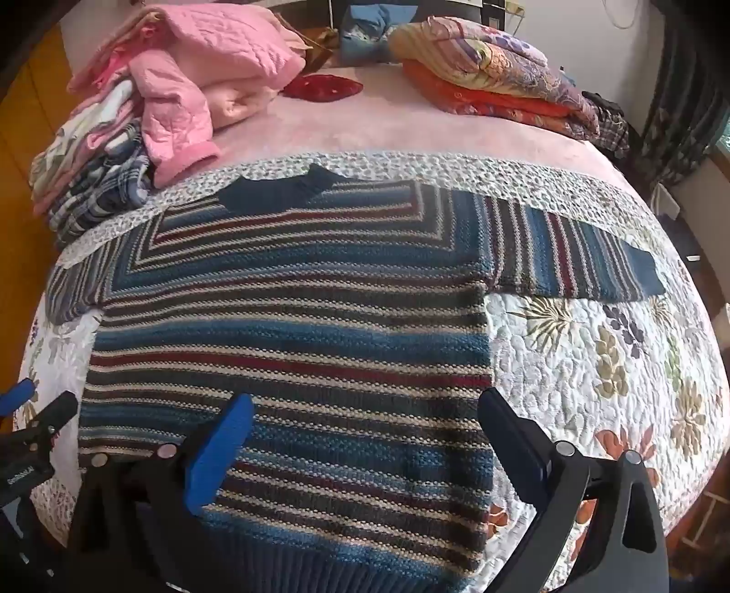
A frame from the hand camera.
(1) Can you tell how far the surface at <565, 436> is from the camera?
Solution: approximately 20.0 cm
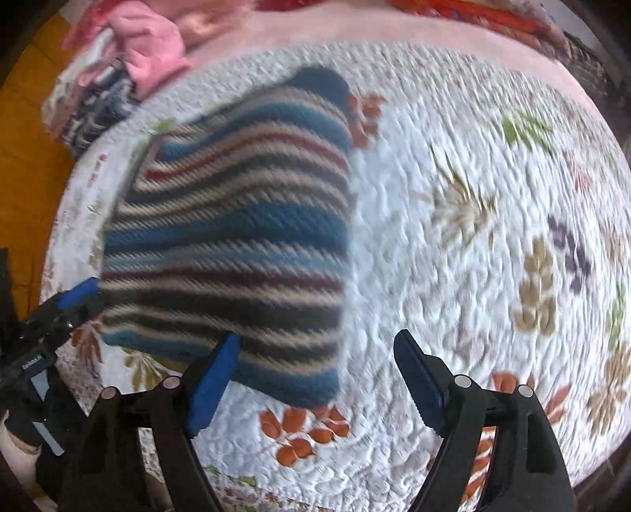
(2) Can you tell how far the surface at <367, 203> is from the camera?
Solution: approximately 18.8 cm
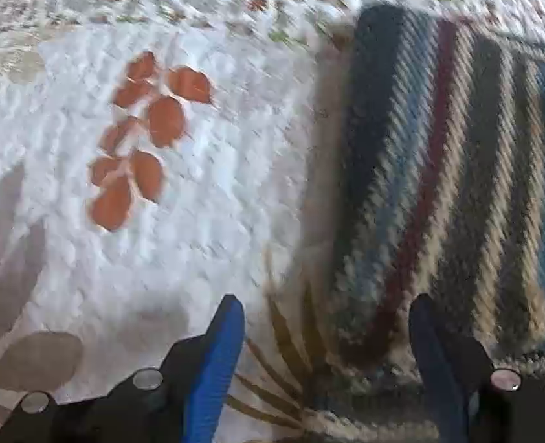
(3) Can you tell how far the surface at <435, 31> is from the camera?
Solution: approximately 16.8 cm
